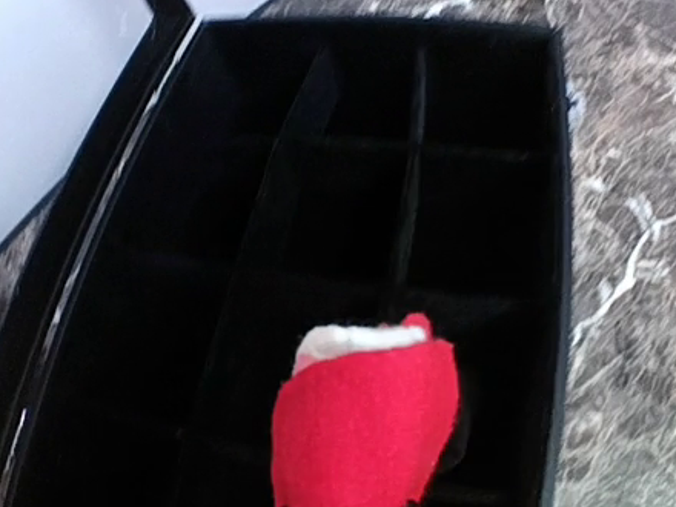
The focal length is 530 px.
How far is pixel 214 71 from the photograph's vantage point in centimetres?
33.7

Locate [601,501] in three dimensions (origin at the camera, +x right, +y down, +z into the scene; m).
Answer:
(0.136, 0.129, 0.230)

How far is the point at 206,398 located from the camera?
0.243 meters

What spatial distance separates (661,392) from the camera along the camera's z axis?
9.77 inches

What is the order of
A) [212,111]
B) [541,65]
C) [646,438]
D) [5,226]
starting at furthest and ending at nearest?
1. [5,226]
2. [212,111]
3. [541,65]
4. [646,438]

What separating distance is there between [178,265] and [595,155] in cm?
27.2

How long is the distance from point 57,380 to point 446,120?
279 millimetres

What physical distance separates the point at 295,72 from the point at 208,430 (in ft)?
0.761

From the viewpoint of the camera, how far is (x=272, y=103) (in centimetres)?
36.0

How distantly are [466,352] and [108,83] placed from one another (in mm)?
350

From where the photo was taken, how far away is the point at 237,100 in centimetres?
35.3

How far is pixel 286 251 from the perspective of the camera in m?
0.301

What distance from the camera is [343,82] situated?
336 millimetres

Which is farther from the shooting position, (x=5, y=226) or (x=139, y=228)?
(x=5, y=226)

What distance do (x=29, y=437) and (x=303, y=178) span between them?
0.209 metres

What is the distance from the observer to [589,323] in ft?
0.900

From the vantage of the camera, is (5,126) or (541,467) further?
(5,126)

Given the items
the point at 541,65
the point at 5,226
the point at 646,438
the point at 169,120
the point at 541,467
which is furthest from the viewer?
the point at 5,226

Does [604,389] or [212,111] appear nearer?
[604,389]

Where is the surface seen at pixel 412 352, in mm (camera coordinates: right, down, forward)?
(13, 17, 88)

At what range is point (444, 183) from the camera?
287mm

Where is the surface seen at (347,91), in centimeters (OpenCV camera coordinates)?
(0.7, -10.7, 33.9)
